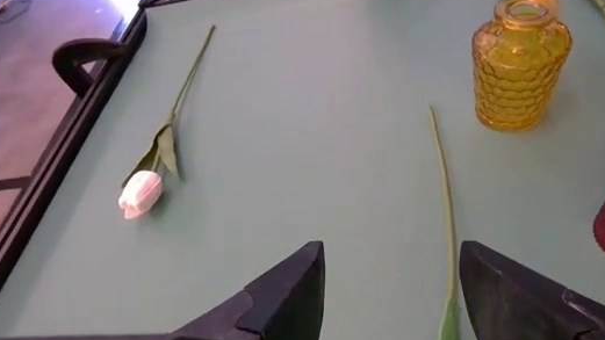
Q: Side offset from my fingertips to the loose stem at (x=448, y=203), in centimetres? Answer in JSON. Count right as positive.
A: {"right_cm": 6.2}
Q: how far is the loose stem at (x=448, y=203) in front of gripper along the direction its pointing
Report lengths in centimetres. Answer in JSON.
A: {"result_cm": 18.7}
